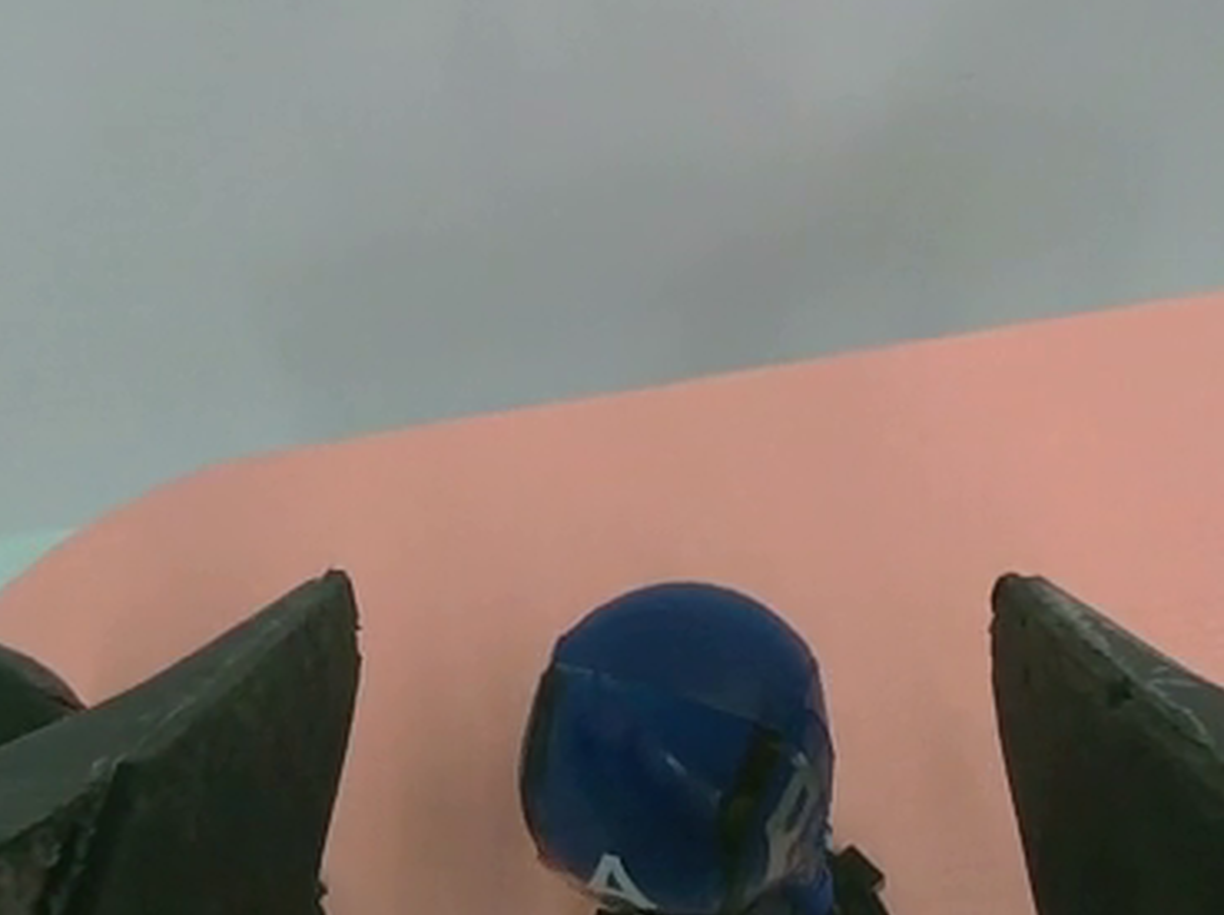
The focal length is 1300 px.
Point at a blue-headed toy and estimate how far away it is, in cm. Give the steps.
Pixel: (678, 767)
Edges: (522, 767), (830, 767)
Span in the image = 830 - 522 = 308 px
Physical span ~ 3.9 cm
Depth = focal length * physical span / span in the image = 1300 * 3.9 / 308 = 16.5 cm
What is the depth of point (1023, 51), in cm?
55.5
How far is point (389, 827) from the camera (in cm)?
25.2
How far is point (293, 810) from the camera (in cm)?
12.5
